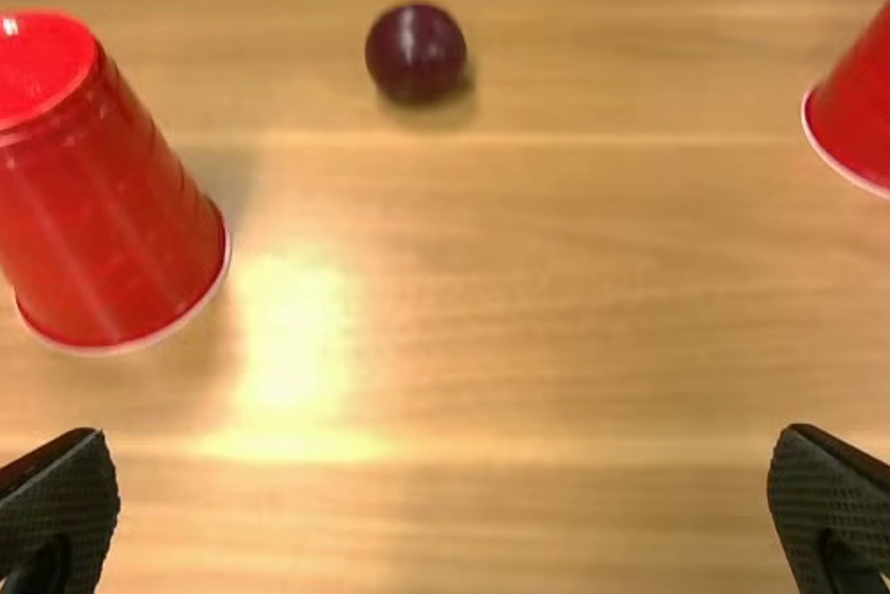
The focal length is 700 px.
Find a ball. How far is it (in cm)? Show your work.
Location: (415, 45)
Opposite edges: (366, 53), (467, 53)
Size in pixels = 467 - 366 = 101 px
Physical size: about 5.2 cm
Distance from the camera = focal length * physical size / size in pixels = 700 * 5.2 / 101 = 36.0 cm
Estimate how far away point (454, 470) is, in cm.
25.7
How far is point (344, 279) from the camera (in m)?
0.309
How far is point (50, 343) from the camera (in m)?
0.290
